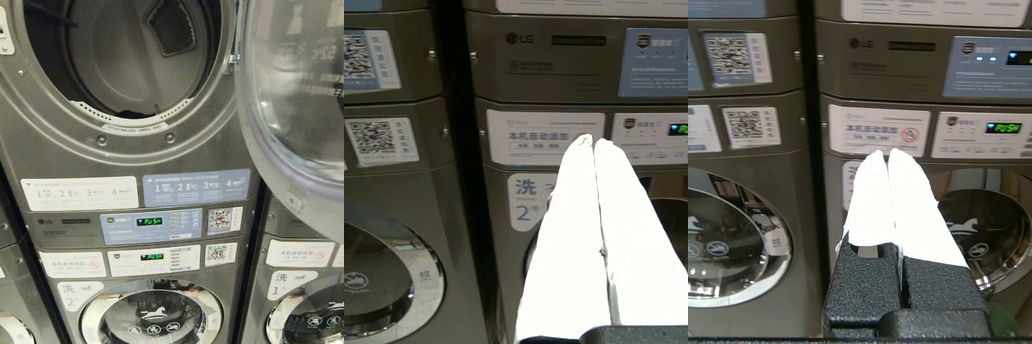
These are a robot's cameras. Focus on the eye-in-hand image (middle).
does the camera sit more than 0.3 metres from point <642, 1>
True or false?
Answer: True.
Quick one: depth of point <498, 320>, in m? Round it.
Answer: 1.03
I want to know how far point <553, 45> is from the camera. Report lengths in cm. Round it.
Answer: 50
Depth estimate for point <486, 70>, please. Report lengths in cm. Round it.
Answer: 54
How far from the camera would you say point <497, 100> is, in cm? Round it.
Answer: 56
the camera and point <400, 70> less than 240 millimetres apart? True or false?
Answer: False.
